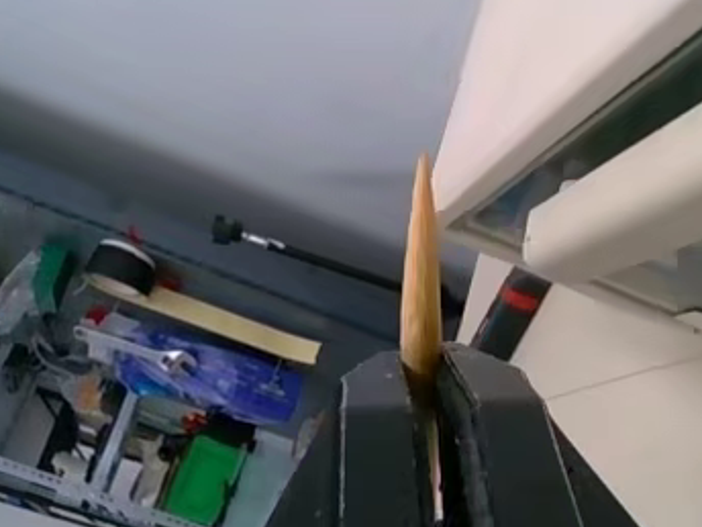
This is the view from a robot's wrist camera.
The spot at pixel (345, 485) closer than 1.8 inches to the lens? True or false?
false
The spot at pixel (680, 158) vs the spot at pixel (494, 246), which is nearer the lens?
The spot at pixel (680, 158).
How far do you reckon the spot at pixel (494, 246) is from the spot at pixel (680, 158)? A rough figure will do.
Somewhere around 6 inches.
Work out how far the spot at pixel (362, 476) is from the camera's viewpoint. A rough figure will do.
The depth is 3 inches.
